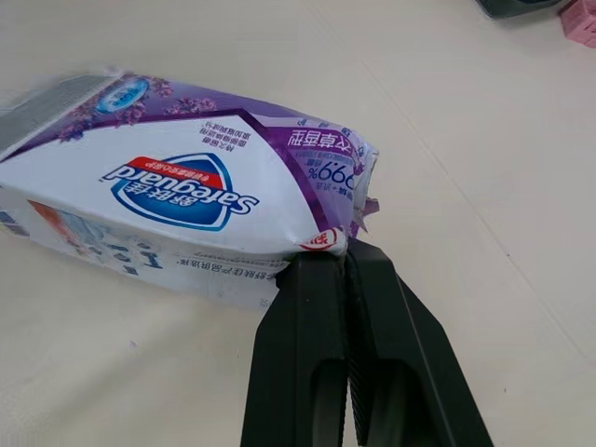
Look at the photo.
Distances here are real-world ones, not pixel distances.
distance from point (x=466, y=231) to point (x=540, y=325) = 6.5 centimeters
more distant of point (x=125, y=217) / point (x=485, y=205) = Point (x=485, y=205)
range offset point (x=540, y=325) behind point (x=136, y=428) = 6.0 centimeters
viewer distance to point (x=87, y=122) = 11.7 centimeters
camera range to point (x=466, y=231) = 21.2 centimeters
